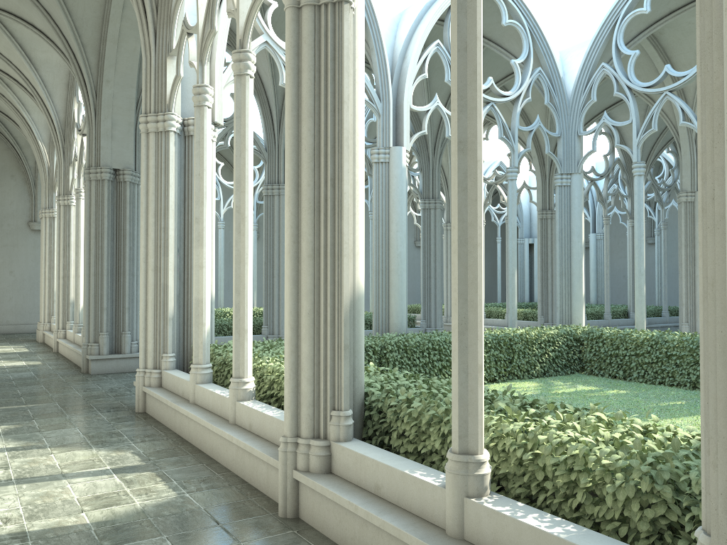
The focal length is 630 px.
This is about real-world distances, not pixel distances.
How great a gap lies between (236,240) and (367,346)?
366 centimetres

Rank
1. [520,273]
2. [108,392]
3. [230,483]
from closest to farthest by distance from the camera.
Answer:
[230,483]
[108,392]
[520,273]

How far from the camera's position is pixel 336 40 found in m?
4.67

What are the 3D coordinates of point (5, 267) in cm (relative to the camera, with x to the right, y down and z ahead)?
(-1294, -19, 2275)

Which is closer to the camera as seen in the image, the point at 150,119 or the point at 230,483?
the point at 230,483

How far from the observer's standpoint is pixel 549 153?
42.5 ft

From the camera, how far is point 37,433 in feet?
24.0

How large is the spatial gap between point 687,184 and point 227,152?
17.8m

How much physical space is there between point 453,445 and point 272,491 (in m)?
2.17

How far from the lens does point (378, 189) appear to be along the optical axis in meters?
10.7

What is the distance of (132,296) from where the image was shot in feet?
41.9

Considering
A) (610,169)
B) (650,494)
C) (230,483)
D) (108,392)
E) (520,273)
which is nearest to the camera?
(650,494)

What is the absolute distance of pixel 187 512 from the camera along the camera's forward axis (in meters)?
4.75

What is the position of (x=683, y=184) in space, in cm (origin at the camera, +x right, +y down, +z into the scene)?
(800, -221, 1574)

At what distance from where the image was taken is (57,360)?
14427 mm

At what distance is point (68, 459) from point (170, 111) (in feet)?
15.3

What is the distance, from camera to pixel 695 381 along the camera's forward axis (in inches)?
389

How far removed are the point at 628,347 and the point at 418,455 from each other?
25.0ft

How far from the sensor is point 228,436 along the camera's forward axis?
576cm

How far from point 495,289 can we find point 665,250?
13.3 m

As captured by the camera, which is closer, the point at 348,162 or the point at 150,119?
the point at 348,162

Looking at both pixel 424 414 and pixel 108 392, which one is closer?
pixel 424 414

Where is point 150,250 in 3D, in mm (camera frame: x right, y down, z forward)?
(-2907, -305, 8578)
